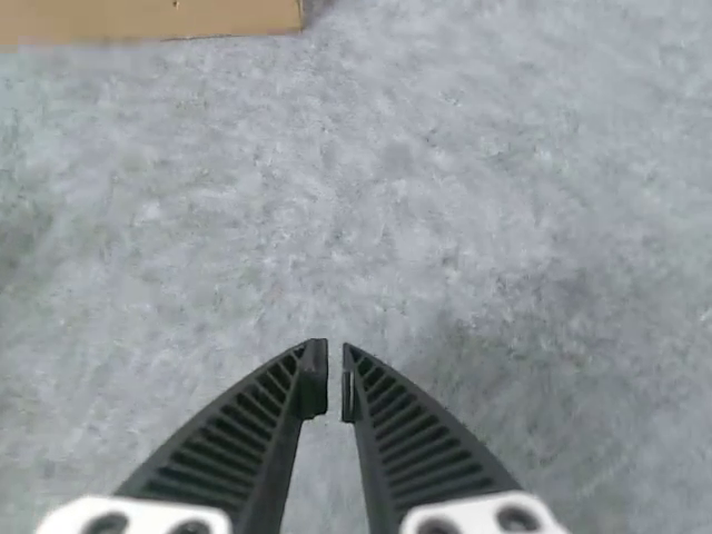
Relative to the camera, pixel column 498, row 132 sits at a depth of 0.272 meters.
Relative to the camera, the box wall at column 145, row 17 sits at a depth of 0.281 meters.
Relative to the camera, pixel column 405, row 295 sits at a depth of 0.230 meters.
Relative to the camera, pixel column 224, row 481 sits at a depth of 0.084 meters.
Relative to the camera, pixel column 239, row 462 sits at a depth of 0.089 meters.
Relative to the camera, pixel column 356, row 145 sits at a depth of 0.266 meters.
